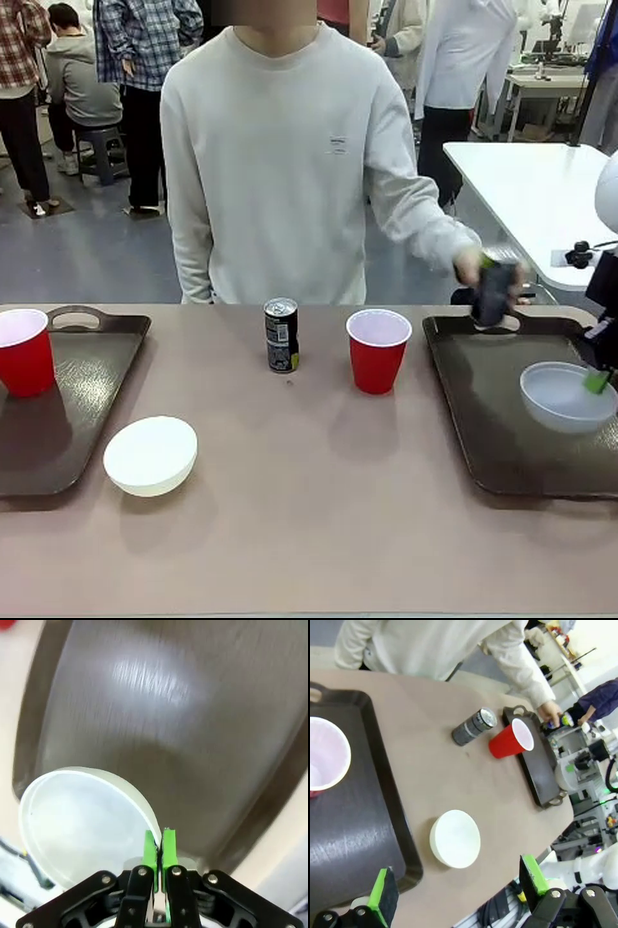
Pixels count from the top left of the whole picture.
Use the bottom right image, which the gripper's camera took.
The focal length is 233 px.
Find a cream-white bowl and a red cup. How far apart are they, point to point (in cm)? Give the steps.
Cream-white bowl: at (455, 838), depth ≈ 43.5 cm
Red cup: at (513, 737), depth ≈ 59.3 cm
Difference in the image plane ≈ 27.3 cm
Depth difference = 59.3 − 43.5 = 15.8 cm
Straight-line distance = √(difference in the image plane² + depth difference²) = √(27.3² + 15.8²) = 31.5 cm
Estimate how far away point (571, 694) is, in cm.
326.6
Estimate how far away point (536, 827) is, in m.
0.707
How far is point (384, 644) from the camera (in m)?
0.498
